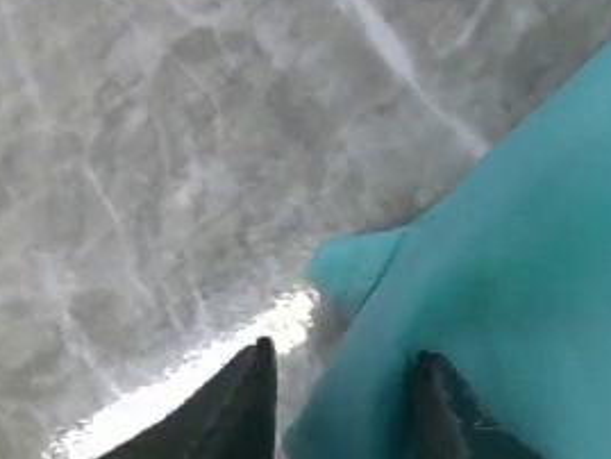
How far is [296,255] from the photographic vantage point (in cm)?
18.6

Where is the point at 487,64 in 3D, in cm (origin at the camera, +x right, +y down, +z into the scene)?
(3.7, -3.4, 18.1)

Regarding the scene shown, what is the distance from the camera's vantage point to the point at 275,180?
0.187m

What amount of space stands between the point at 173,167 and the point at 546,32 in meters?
0.082

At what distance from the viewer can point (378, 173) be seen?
0.184 meters

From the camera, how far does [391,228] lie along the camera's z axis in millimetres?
183

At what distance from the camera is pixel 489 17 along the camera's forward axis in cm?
18.2

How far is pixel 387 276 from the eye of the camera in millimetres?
171

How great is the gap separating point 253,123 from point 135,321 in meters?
0.049

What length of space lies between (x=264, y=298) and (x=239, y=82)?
1.78 inches

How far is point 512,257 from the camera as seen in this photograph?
0.159 m

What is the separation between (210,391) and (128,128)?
86mm

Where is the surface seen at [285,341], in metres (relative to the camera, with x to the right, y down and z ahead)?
(-0.004, 0.024, 0.186)

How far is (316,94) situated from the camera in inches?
7.34

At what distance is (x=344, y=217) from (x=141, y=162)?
0.044 meters

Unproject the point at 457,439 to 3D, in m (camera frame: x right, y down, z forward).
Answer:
(0.018, 0.025, 0.102)

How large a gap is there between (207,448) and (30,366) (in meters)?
0.103

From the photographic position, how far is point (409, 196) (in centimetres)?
18.3
